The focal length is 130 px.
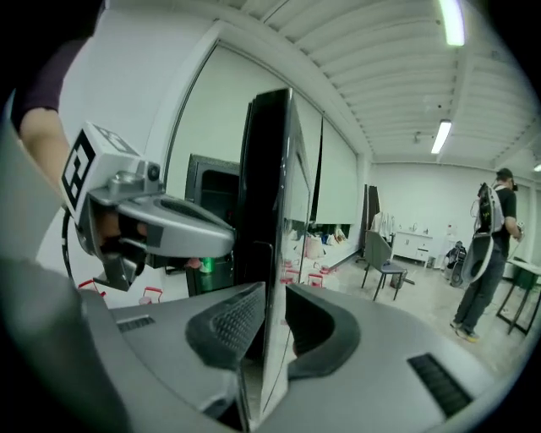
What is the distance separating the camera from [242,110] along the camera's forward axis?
967 millimetres

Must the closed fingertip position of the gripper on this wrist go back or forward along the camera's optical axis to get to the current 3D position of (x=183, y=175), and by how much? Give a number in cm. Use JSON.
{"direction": "forward", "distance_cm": 67.1}

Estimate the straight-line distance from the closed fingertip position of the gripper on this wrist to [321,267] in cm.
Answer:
107.6

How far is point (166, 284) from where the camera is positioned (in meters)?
0.705

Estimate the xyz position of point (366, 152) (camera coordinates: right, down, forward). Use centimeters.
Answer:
(260.0, -177.0, 288.6)

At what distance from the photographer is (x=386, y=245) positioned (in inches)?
42.69

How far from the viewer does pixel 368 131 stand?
2291mm

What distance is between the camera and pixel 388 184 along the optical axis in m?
3.065

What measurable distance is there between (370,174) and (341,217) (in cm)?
223.6

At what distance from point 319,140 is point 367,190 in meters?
2.104

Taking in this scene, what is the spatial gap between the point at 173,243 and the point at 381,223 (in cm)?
334.7

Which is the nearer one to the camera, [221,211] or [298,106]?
[221,211]

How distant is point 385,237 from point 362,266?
0.811 meters

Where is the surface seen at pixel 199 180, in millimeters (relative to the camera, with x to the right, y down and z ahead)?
(-178, -86, 279)

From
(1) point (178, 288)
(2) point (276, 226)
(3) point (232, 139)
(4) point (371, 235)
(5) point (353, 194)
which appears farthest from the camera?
(5) point (353, 194)

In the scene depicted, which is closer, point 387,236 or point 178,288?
point 178,288

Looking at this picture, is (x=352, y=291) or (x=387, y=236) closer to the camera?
(x=352, y=291)

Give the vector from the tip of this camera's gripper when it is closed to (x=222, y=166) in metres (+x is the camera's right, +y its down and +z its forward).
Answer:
(-0.123, -0.183, 0.202)

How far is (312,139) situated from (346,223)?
199.4cm

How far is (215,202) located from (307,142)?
158.2 centimetres

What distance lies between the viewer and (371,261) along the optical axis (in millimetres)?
1320

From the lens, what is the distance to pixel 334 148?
207.9cm

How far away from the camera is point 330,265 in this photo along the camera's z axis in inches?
80.94

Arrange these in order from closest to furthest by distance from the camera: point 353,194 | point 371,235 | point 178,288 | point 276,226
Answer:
point 276,226, point 178,288, point 371,235, point 353,194

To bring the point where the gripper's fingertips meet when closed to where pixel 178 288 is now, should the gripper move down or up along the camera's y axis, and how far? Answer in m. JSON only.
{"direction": "down", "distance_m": 0.458}

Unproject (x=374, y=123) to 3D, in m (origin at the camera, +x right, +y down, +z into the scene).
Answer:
(2.193, -2.007, 1.949)

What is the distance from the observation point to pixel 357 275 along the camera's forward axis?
1.878 meters
